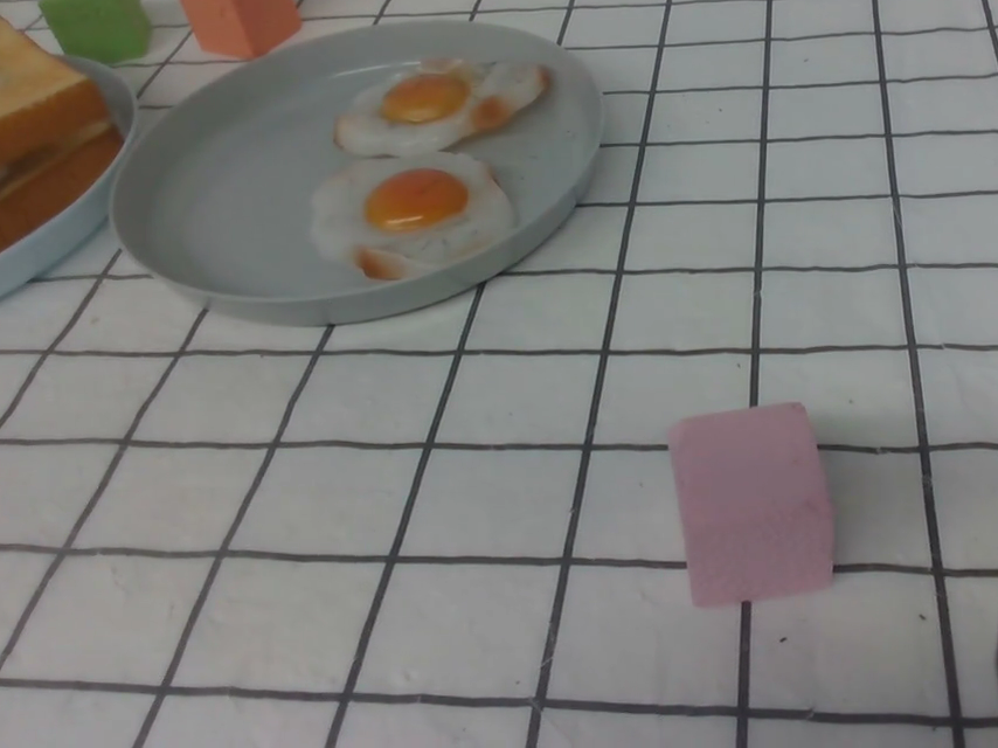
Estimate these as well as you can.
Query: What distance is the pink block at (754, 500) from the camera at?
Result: 248 mm
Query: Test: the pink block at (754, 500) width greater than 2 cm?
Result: yes
